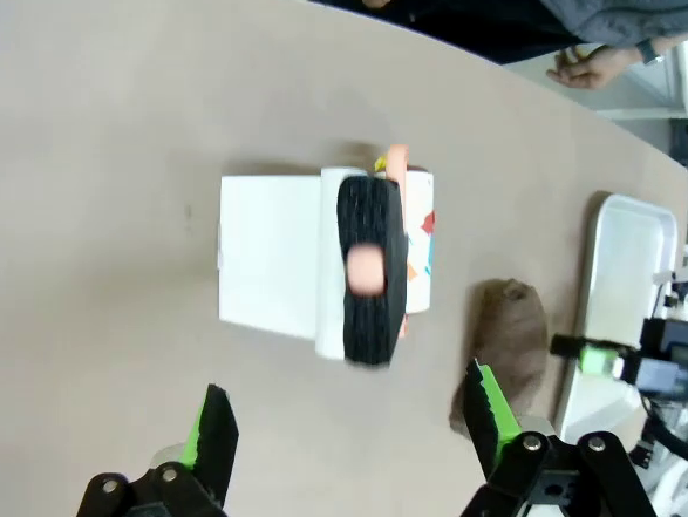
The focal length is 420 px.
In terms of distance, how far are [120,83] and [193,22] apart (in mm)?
67

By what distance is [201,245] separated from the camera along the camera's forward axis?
28.5cm

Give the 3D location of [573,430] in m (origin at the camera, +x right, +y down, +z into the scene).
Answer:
(0.350, 0.258, 0.541)

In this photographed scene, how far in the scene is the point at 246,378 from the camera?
31.4 cm

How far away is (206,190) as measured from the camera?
0.921 ft

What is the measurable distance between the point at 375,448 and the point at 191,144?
0.316 metres

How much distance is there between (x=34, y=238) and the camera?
0.757ft

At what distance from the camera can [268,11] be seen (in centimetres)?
27.7

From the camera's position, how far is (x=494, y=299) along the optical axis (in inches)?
16.18

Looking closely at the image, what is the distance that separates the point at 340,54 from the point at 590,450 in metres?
0.309

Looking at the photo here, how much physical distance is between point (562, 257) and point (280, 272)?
1.201 ft

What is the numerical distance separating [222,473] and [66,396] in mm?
223

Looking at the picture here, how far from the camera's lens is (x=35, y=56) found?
20.9cm

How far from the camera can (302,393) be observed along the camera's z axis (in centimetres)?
33.9

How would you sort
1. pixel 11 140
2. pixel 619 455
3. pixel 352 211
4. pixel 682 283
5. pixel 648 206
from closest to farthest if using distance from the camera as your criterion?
pixel 619 455 → pixel 352 211 → pixel 11 140 → pixel 682 283 → pixel 648 206

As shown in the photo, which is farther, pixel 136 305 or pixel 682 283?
pixel 682 283

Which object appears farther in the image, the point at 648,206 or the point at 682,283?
the point at 648,206

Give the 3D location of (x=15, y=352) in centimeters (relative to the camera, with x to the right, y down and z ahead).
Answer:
(-23.3, 6.3, 23.2)

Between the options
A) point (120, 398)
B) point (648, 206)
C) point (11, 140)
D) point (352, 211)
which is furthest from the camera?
point (648, 206)

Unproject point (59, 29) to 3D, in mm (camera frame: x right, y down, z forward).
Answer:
(-193, -159, 213)

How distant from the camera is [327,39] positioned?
300mm

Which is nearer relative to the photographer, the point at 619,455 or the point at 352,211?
the point at 619,455

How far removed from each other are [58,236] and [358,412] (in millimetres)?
286
